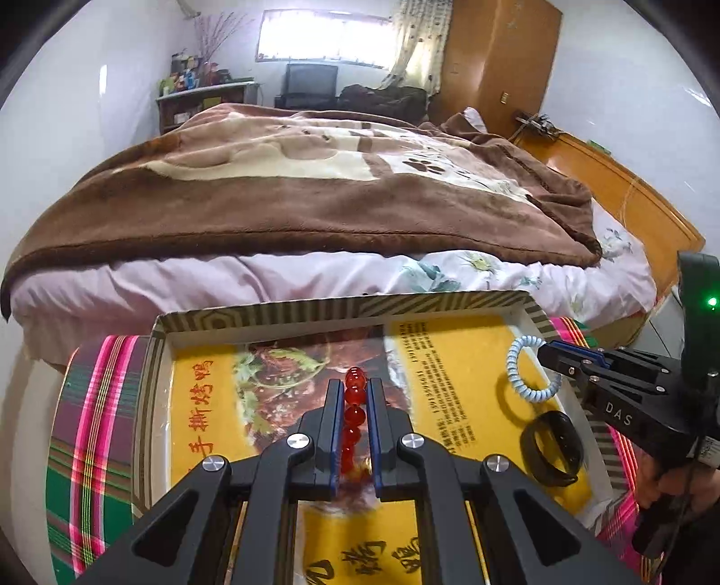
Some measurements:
What distance separates point 454,109 from the camera, in inches? Answer in JSON.
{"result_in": 61.0}
Identify the one closer to the camera: point 583,417 or point 352,531. Answer in JSON.
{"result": "point 352,531"}
Next: depth of point 428,352 minus depth of point 164,350. I need it in inches. Answer in JSON.
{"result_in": 2.0}
